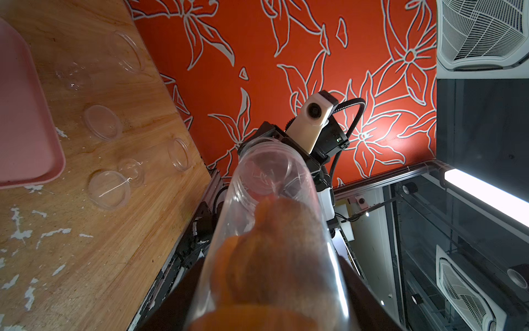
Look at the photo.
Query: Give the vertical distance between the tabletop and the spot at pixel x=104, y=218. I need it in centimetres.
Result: 0 centimetres
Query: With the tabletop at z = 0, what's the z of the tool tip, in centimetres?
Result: 30 centimetres
